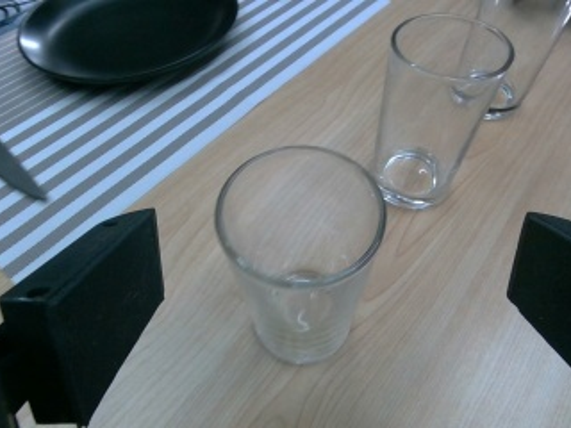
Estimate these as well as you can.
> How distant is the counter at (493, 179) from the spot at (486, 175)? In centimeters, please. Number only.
0.6
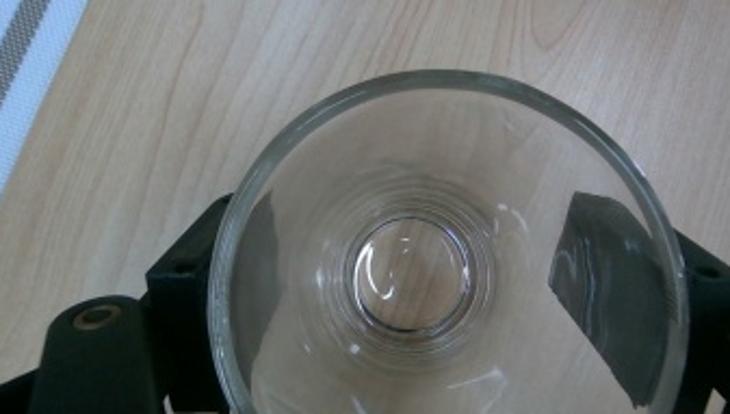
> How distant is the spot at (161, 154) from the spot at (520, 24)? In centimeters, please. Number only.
14.5
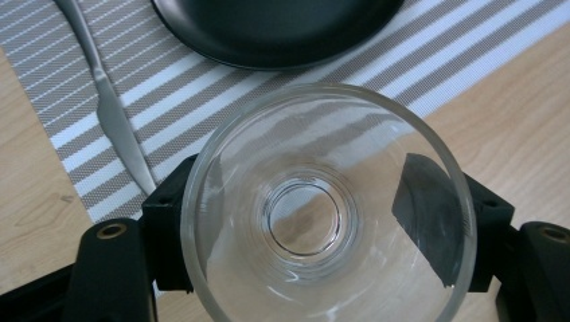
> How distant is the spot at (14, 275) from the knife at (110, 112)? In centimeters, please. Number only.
13.4
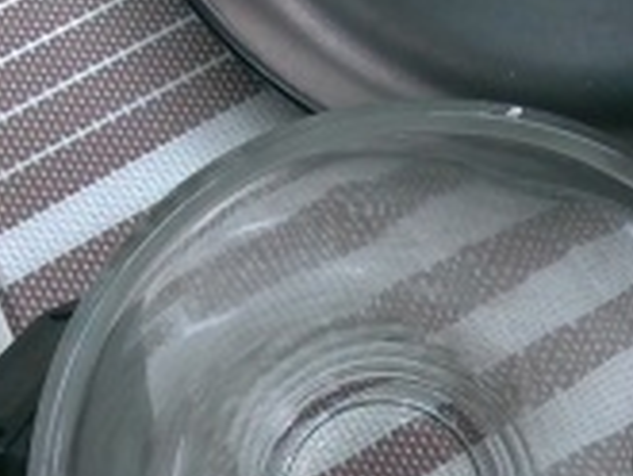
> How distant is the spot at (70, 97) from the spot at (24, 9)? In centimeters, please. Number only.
2.5
